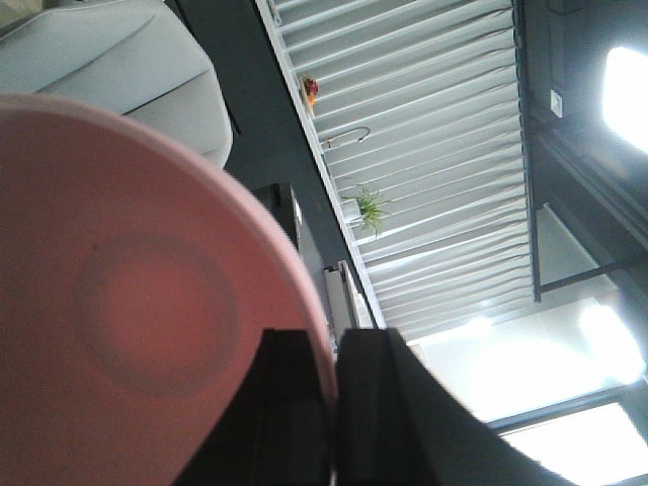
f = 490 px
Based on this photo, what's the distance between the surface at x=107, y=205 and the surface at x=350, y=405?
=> Around 0.096 meters.
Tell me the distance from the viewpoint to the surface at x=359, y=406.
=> Around 0.085 meters.
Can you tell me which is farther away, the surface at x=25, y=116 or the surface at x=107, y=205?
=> The surface at x=107, y=205.
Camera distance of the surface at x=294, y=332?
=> Around 0.103 meters.
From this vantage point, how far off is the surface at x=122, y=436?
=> Around 0.158 meters.
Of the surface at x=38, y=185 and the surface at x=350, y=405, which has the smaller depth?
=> The surface at x=350, y=405.
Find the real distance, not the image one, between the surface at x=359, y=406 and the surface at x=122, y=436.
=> Around 0.107 meters.
